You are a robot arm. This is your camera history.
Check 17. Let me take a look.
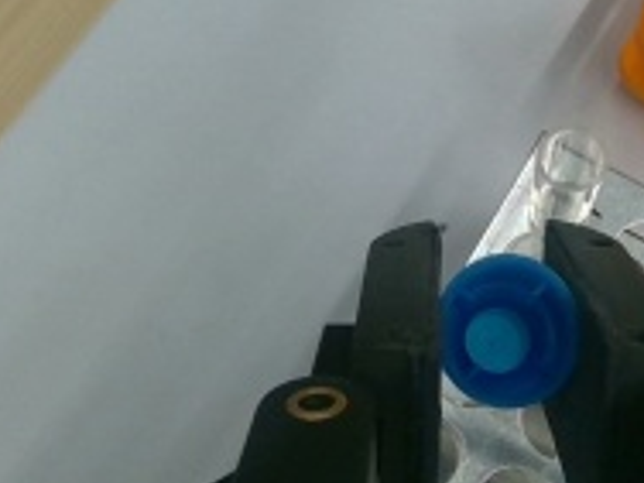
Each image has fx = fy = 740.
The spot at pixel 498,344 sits 3.4 in from the camera.
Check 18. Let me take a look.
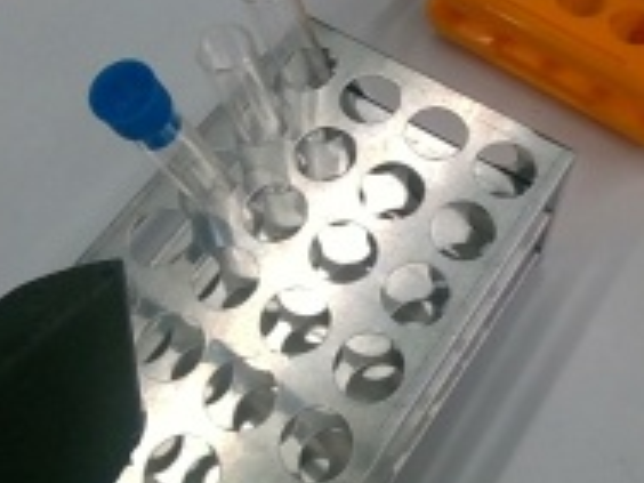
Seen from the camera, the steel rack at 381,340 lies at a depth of 7.7 in.
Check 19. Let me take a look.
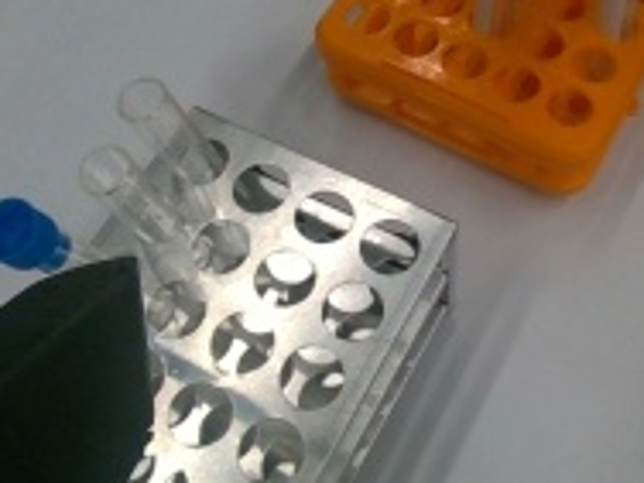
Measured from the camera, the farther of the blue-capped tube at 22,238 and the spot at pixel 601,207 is the spot at pixel 601,207.
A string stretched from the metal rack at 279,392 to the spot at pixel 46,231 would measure 3.0 in.
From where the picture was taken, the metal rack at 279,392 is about 8.5 in away.
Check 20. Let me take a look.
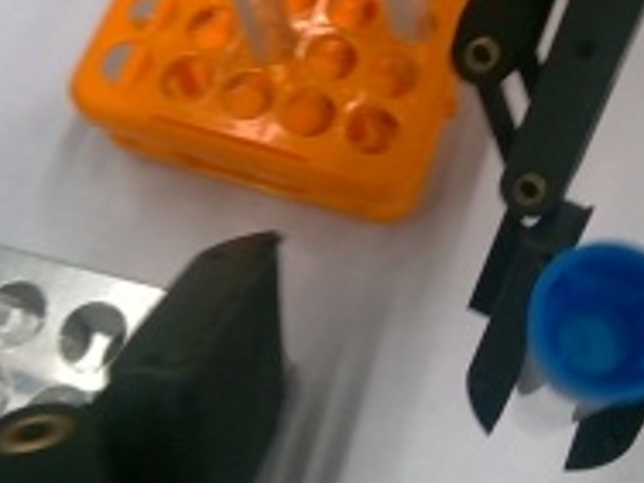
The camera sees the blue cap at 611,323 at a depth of 4.1 in.
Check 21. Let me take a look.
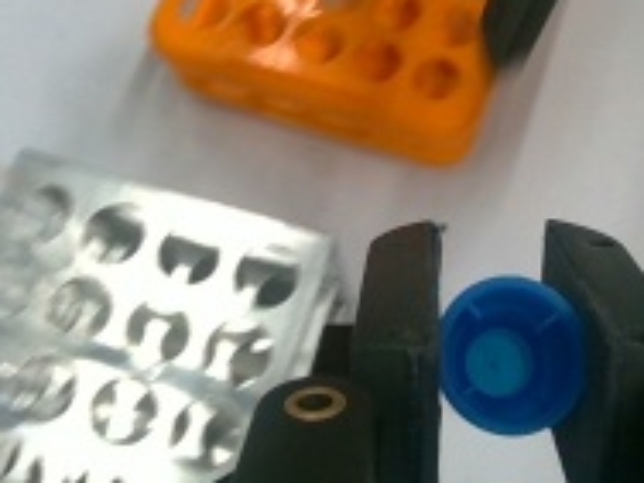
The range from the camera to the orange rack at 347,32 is 10.6 in.
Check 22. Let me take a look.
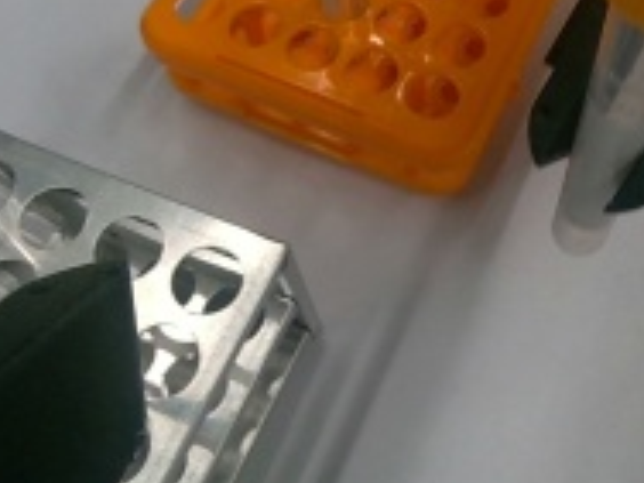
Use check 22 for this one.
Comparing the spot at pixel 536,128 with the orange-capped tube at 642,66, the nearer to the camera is the orange-capped tube at 642,66.
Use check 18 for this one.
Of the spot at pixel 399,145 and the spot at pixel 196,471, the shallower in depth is the spot at pixel 196,471.
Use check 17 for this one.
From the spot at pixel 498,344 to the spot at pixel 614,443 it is 0.7 in.
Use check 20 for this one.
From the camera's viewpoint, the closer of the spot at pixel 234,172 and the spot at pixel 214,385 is the spot at pixel 214,385.
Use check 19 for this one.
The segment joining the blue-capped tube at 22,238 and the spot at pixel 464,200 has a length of 7.2 in.
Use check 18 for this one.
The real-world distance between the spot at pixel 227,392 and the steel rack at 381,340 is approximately 1.6 in.
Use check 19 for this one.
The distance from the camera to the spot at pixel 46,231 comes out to 7.7 in.
